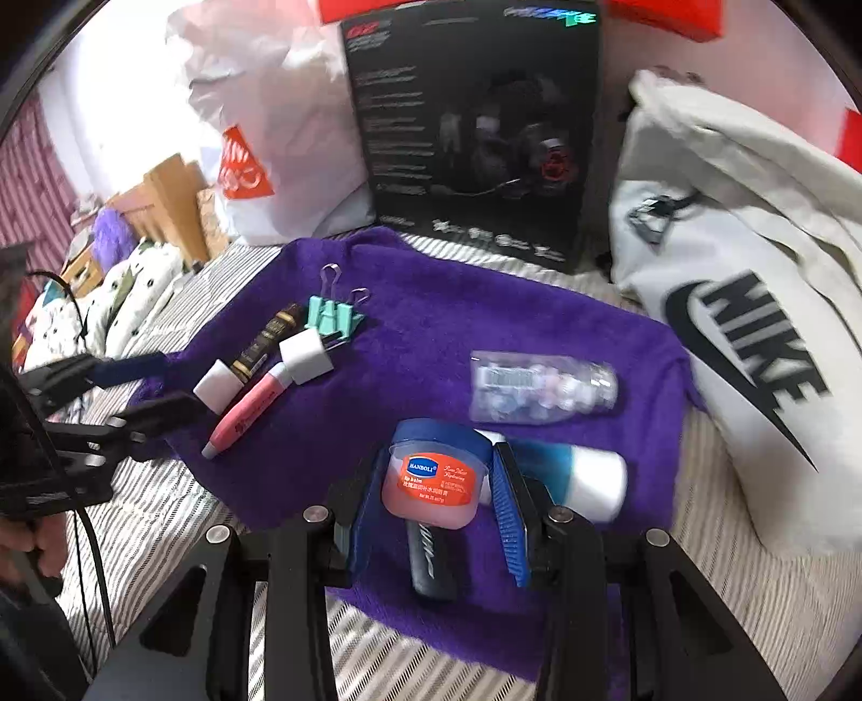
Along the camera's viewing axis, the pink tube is 20.3cm out.
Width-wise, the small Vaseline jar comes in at 3.1cm.
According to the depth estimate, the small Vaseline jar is 10.1cm from the camera.
